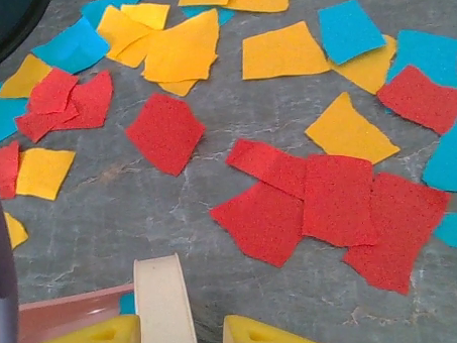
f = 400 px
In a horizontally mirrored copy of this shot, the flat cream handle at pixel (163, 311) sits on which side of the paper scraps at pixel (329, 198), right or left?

right

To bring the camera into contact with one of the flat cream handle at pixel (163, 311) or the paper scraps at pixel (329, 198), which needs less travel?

the flat cream handle

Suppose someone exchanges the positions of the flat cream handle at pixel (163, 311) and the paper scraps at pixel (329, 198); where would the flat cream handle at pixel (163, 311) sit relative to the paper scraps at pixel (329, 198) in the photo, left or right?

right

